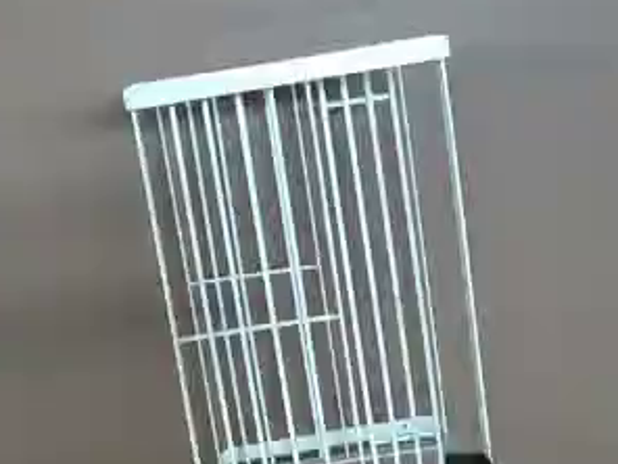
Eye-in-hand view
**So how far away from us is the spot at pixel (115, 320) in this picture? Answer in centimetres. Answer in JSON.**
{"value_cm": 62.7}

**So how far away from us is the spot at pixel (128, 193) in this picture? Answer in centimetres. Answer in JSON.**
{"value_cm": 60.8}

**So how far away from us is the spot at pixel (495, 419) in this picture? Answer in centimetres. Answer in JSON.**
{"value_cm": 67.1}

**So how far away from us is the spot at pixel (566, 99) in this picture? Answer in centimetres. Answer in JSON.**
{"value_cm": 62.4}

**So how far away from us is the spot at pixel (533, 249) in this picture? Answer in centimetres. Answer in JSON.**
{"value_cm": 64.6}

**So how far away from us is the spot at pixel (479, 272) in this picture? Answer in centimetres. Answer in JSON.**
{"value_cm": 64.6}

